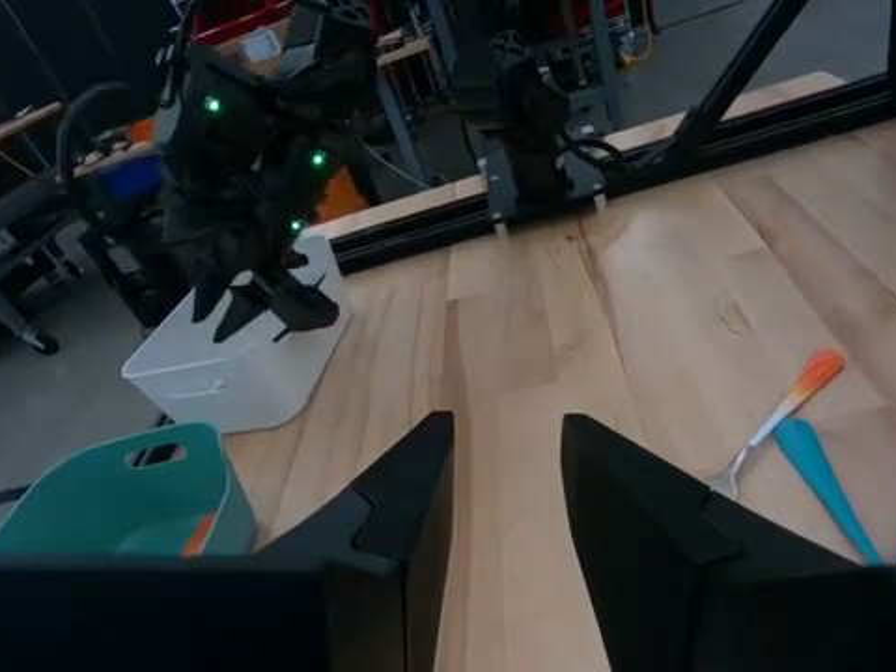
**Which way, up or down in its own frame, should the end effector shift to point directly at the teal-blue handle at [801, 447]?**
Move down.

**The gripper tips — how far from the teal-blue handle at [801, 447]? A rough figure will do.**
I'd put it at 28 cm.

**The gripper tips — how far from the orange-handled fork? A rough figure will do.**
I'd put it at 34 cm.

